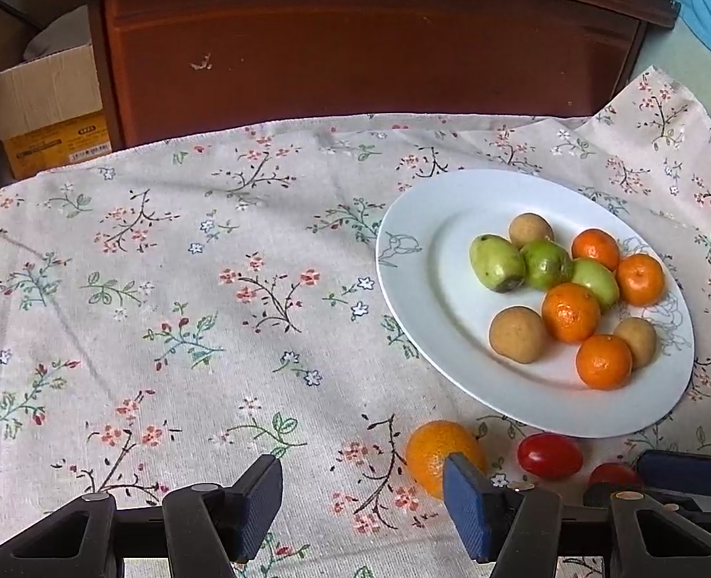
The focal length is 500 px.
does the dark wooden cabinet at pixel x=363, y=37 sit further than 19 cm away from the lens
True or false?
True.
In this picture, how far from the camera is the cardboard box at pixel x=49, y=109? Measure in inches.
15.3 in.
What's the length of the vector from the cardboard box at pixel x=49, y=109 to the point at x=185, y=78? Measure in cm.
19.1 cm.
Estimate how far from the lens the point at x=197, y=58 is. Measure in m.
0.301 m.
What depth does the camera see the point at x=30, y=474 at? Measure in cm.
17.7 cm.
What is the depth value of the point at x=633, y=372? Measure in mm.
240 mm.
